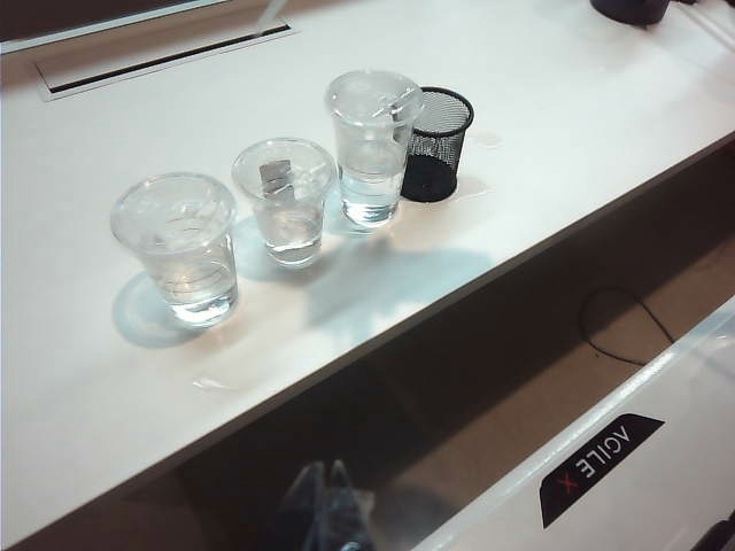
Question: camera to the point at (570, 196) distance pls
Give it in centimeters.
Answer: 64.4 centimeters

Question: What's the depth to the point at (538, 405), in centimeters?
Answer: 124.7 centimeters

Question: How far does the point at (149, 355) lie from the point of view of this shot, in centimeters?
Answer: 47.8 centimeters

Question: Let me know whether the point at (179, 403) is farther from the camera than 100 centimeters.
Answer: nope

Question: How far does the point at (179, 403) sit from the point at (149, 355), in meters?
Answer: 0.060 meters

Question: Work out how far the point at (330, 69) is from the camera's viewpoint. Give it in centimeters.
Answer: 79.6 centimeters

